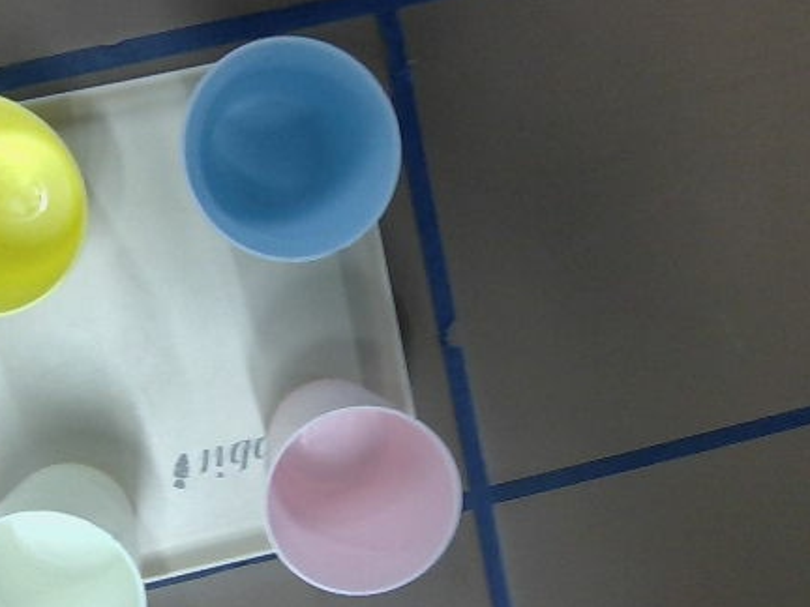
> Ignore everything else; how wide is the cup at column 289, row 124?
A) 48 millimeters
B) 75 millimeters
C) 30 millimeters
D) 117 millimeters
B) 75 millimeters
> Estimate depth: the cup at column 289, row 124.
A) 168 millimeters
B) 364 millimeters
B) 364 millimeters
